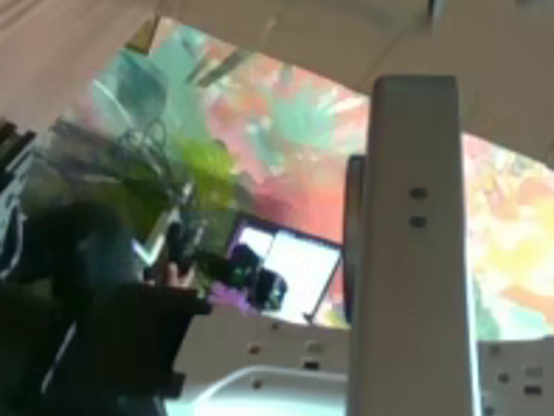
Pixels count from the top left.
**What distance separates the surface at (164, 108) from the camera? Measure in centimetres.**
252.4 centimetres.

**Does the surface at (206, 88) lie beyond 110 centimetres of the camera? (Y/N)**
Y

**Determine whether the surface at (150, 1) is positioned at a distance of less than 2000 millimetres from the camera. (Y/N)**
Y

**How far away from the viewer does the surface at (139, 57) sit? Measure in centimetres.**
That's 247.5 centimetres.

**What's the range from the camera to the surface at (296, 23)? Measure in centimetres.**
Depth: 92.7 centimetres.

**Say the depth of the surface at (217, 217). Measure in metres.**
2.625 metres.

